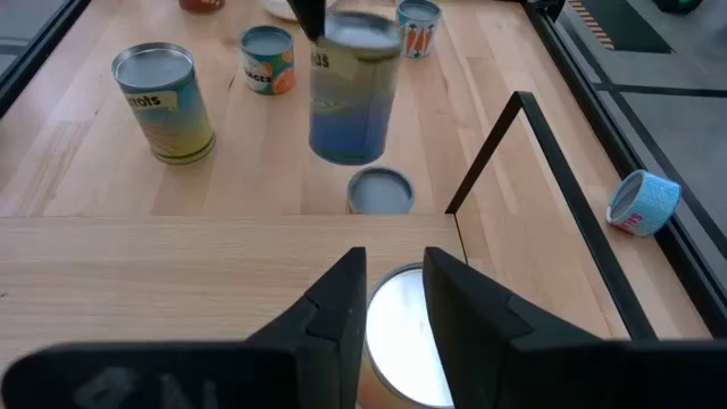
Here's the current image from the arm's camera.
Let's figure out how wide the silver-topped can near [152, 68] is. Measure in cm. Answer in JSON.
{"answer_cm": 6.2}
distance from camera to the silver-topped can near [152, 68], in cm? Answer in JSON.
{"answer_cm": 32.8}
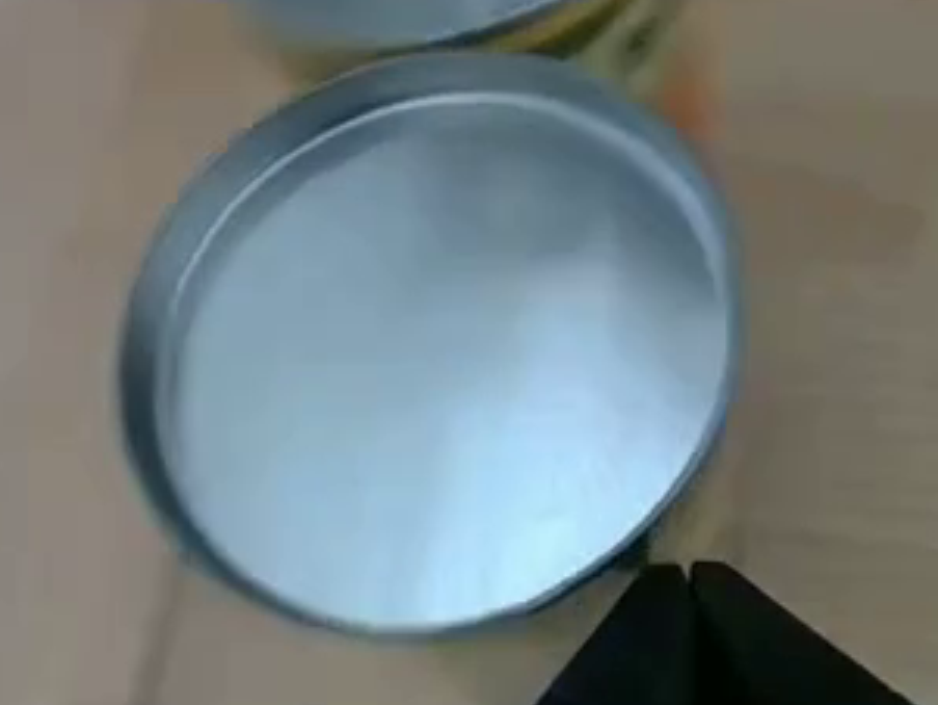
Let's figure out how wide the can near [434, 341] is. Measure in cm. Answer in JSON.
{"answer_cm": 7.5}
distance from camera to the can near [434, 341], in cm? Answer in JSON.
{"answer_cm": 12.1}
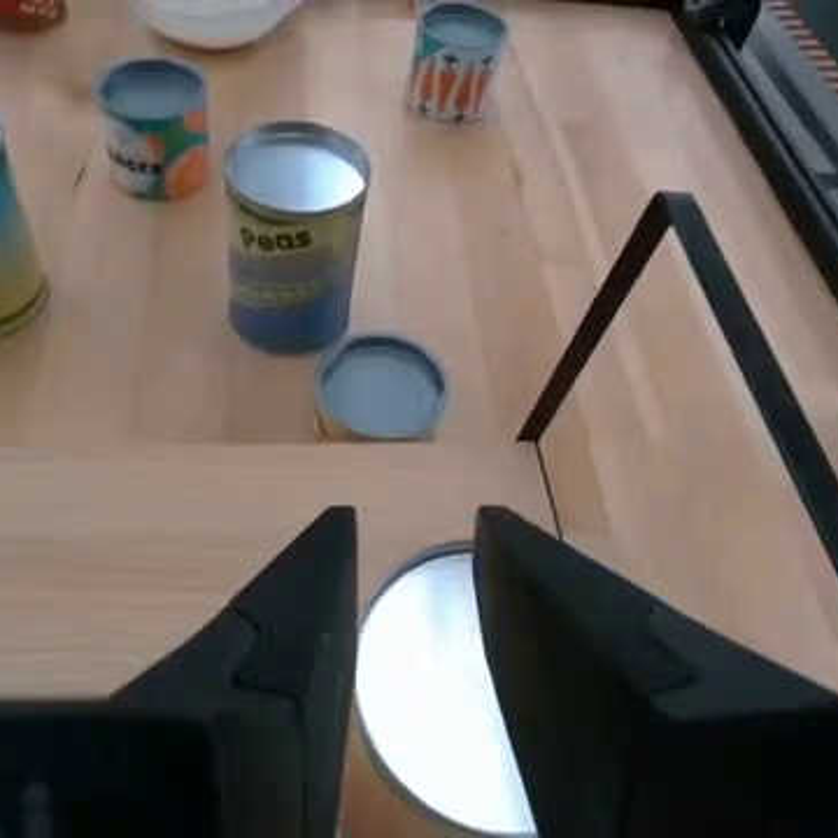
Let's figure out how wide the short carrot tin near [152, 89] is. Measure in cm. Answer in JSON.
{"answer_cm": 5.6}
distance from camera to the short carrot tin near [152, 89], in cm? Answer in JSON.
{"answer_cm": 43.6}
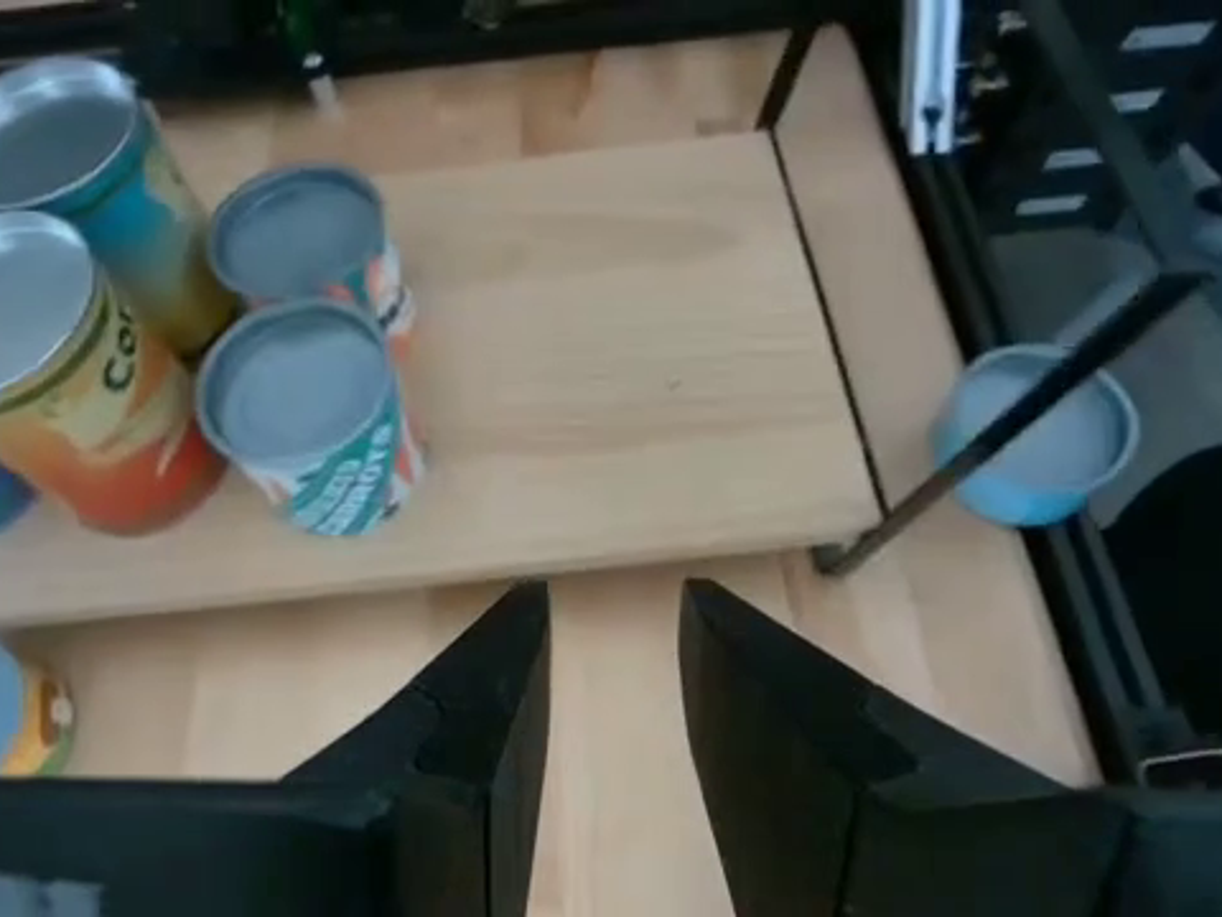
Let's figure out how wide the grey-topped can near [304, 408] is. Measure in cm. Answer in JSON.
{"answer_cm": 8.1}
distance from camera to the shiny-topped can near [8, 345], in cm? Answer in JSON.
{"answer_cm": 23.0}
